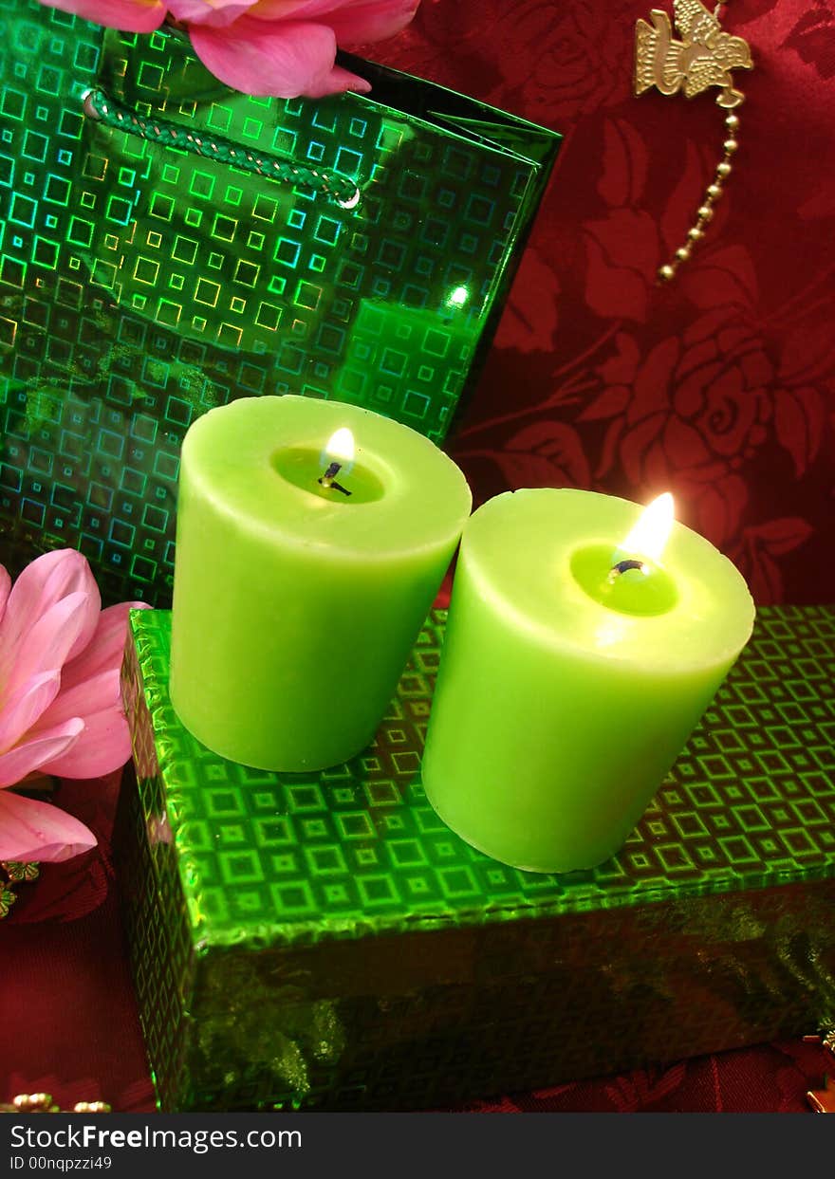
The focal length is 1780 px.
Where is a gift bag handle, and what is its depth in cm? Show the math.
Location: (221, 149)
Edges: (83, 104), (358, 195)
Size in the image = √((358 - 83)² + (195 - 104)²) = 290 px
Real size ≈ 5.5 cm
Depth = focal length · real size / size in the image = 1780 · 5.5 / 290 = 33.8 cm
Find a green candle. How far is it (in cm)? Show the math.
Location: (572, 672)
Edges: (501, 859), (636, 506)
Size in the image = √((636 - 501)² + (859 - 506)²) = 378 px
Real size ≈ 6.3 cm
Depth = focal length · real size / size in the image = 1780 · 6.3 / 378 = 29.7 cm
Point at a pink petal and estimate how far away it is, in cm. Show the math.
Location: (268, 56)
Edges: (194, 46), (333, 63)
Size in the image = √((333 - 194)² + (63 - 46)²) = 140 px
Real size ≈ 2.5 cm
Depth = focal length · real size / size in the image = 1780 · 2.5 / 140 = 31.8 cm
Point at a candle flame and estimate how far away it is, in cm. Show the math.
Location: (651, 529)
Edges: (635, 557), (671, 495)
Size in the image = √((671 - 635)² + (557 - 495)²) = 72 px
Real size ≈ 1.2 cm
Depth = focal length · real size / size in the image = 1780 · 1.2 / 72 = 29.7 cm
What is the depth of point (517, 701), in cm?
28.8
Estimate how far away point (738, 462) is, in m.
0.447
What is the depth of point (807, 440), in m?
0.444
